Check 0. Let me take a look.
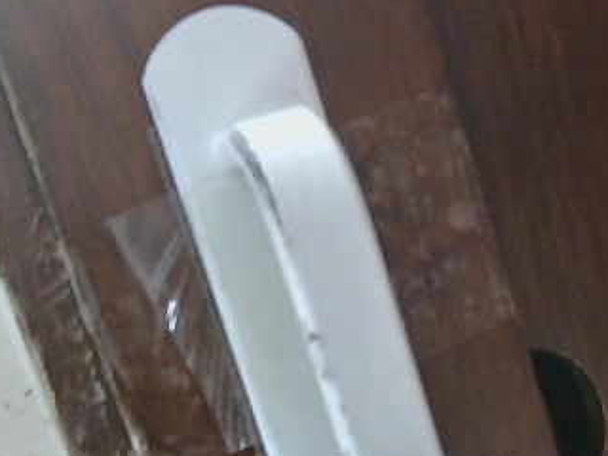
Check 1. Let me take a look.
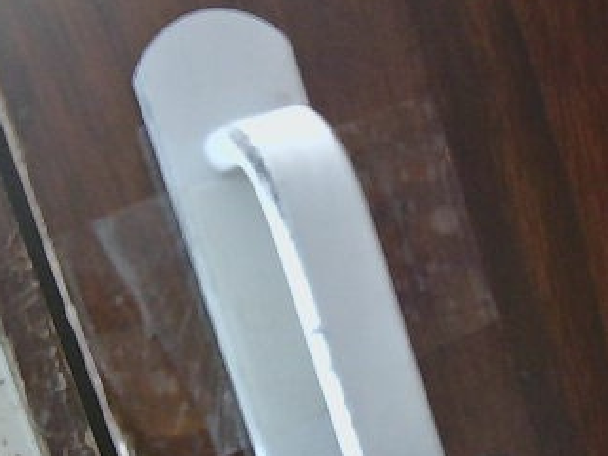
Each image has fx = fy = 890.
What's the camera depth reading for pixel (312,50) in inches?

9.0

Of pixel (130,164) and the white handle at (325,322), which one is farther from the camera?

pixel (130,164)

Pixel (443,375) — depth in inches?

9.4

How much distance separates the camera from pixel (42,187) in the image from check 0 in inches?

6.9

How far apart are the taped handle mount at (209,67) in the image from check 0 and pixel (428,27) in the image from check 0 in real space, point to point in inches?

2.2

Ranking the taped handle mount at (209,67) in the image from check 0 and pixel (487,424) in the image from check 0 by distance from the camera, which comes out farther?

pixel (487,424) in the image from check 0

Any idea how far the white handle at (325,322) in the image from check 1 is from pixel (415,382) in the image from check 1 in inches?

0.7

